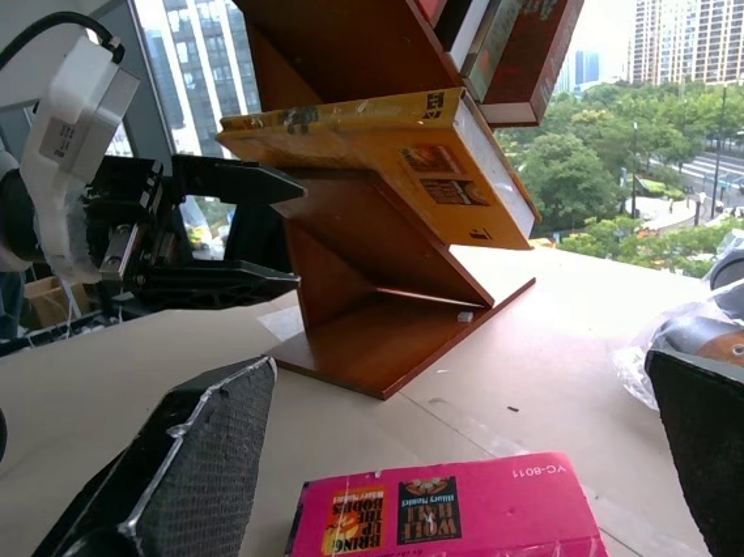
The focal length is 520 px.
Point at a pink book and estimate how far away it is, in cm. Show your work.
Location: (487, 543)
Edge pixels: (289, 540), (600, 540)
Size in pixels = 600 - 289 = 311 px
True size: about 14.5 cm
Depth = focal length * true size / size in pixels = 520 * 14.5 / 311 = 24.2 cm
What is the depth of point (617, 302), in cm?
54.4
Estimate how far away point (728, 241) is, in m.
0.395
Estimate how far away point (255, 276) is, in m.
0.283
